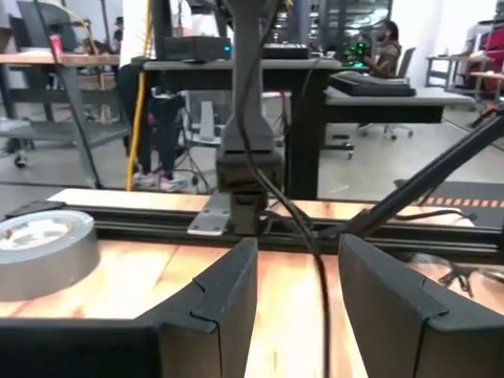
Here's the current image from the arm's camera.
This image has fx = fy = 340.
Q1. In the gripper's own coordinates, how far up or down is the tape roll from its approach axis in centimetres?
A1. Down 13.8 centimetres.

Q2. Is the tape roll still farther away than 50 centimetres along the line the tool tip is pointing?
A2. No.

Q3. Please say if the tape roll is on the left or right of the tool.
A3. Left.

